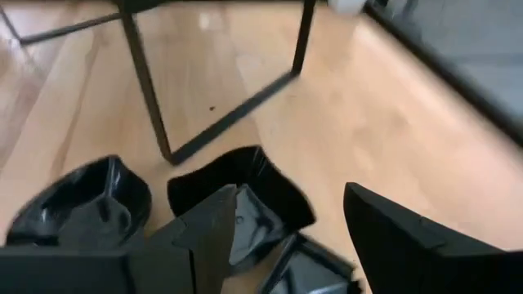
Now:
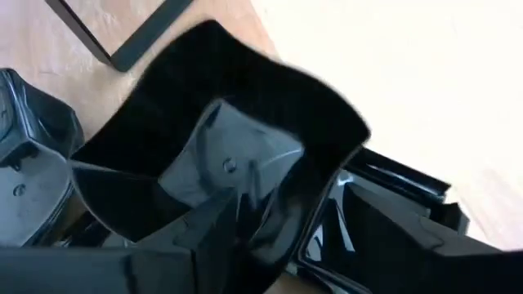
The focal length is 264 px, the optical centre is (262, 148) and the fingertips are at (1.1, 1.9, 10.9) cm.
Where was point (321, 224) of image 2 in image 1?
[279, 284]
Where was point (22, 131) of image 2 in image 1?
[108, 190]
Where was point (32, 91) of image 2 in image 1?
[123, 172]
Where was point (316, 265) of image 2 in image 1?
out of view
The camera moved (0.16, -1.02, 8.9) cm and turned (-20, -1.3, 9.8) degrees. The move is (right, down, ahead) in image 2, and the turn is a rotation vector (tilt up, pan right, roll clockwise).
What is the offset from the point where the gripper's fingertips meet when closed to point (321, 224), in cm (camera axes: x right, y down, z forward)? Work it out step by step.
Match in image 1: (279, 284)
Lens distortion: small
Without the rotation = (279, 284) rotated by (20, 1.3, -9.8) degrees = (296, 177)
Shift in y = 177 - 224 = -47 px
Pixels from centre = 177 - 148 = 29 px
Depth = (focal length × move down - pixels from centre × move ahead) / shift = (264 × (-1.02) - 29 × 8.9) / (-47) = (-269.28 - 258.1) / (-47) = -527.38 / (-47) = 11.2 cm
Right of the camera = (x - centre x) × depth / focal length = (321 - 262) × 11.2 / 264 = 2.5 cm
Down from the camera = (y - centre y) × depth / focal length = (224 - 148) × 11.2 / 264 = 3.2 cm
Offset = (right, down, depth) - fingertips = (2.5, 3.2, 11.2) - (1.1, 1.9, 10.9) = (1.4, 1.3, 0.3) cm
Would closing now pinch that exact spot? maybe
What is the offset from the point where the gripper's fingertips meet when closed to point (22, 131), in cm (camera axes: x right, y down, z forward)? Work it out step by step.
Match in image 1: (108, 190)
Lens distortion: small
Without the rotation = (108, 190) rotated by (20, 1.3, -9.8) degrees = (119, 122)
Shift in x = 119 - 22 = 97 px
Pixels from centre = 119 - 262 = -143 px
Depth = (focal length × move right - pixels from centre × move ahead) / shift = (264 × 0.16 - (-143) × 8.9) / 97 = (42.24 - (-1272.7)) / 97 = 1314.94 / 97 = 13.6 cm
Right of the camera ≈ -12.6 cm
Down from the camera ≈ -0.9 cm
Offset = (right, down, depth) - fingertips = (-12.6, -0.9, 13.6) - (1.1, 1.9, 10.9) = (-13.7, -2.8, 2.7) cm
Would closing now pinch that exact spot? no
